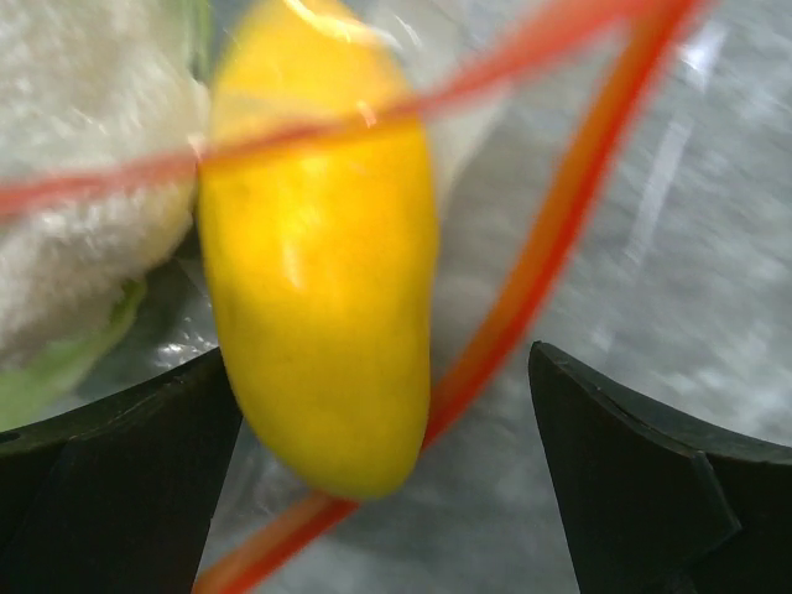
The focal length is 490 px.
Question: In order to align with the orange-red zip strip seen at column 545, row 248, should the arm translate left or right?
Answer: right

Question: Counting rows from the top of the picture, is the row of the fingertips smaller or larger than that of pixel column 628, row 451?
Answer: smaller

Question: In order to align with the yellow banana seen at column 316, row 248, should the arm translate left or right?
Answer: left

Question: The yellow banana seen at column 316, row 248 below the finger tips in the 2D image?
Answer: no

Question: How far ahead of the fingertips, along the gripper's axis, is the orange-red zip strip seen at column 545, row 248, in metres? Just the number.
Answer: 0.035

